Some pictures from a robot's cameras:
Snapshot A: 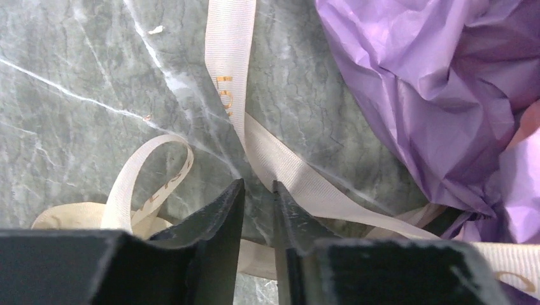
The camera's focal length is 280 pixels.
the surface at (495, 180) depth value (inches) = 4
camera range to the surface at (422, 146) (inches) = 5
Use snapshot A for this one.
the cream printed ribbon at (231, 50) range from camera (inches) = 6
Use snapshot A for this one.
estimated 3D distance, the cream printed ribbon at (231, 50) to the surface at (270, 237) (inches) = 4
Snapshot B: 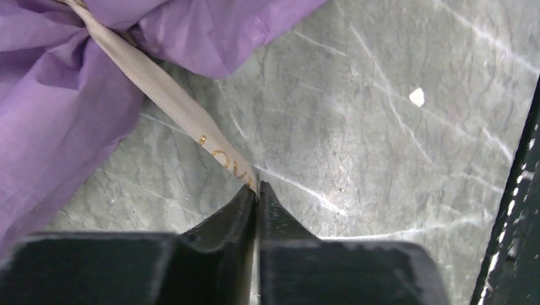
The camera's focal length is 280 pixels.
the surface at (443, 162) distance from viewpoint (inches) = 7
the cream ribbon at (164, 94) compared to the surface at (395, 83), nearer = cream ribbon at (164, 94)
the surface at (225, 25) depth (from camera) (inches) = 5
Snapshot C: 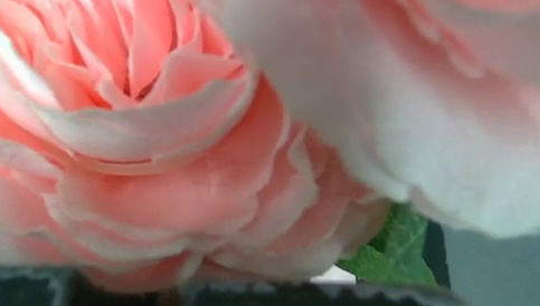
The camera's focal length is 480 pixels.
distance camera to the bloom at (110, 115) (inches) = 3
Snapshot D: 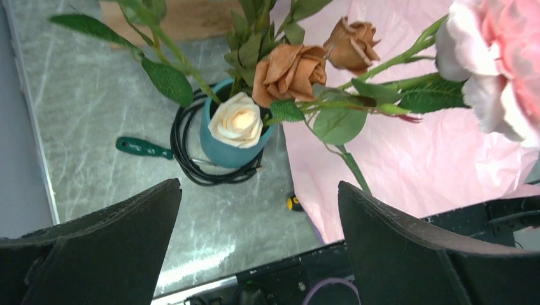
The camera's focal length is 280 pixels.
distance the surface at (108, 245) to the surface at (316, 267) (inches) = 18
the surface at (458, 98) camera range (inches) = 5
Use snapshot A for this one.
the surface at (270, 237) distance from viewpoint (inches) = 6
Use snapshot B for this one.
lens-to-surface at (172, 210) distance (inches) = 6
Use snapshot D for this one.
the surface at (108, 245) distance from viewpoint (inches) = 3
